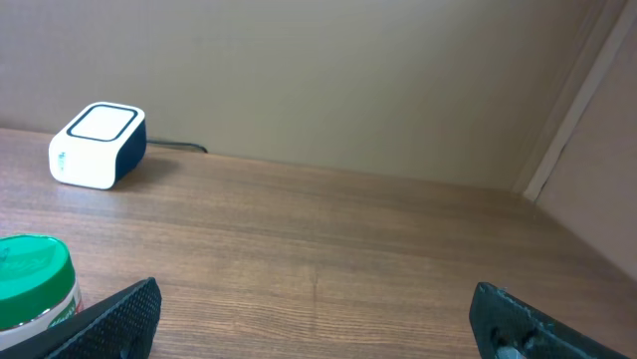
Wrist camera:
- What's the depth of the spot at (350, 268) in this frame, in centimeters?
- 39.2 centimeters
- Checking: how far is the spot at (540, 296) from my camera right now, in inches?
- 16.1 inches
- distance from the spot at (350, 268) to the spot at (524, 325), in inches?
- 13.0 inches
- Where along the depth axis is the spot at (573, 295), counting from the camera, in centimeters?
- 42.2 centimeters
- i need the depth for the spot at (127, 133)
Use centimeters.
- 46.6 centimeters
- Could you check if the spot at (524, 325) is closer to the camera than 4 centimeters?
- No
